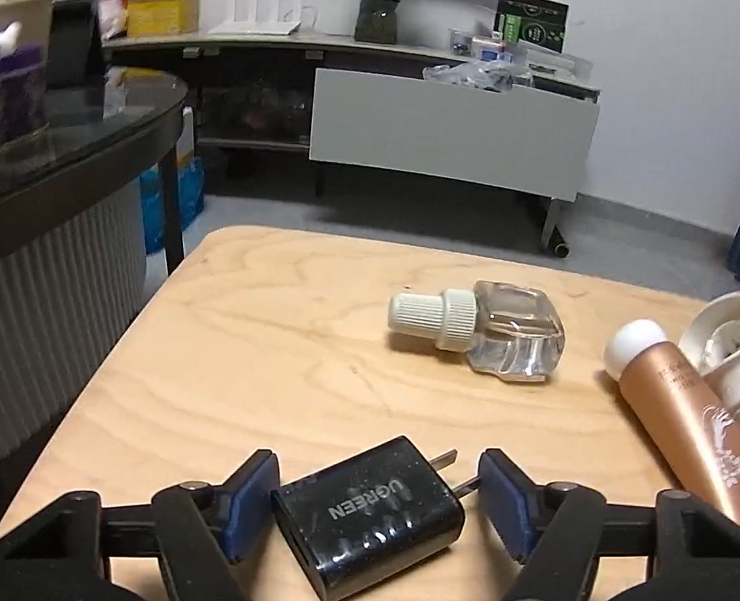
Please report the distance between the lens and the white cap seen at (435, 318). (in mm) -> 240 millimetres.
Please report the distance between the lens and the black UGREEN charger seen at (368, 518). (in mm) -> 135 millimetres.
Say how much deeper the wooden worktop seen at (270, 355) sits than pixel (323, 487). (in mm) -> 96 millimetres.
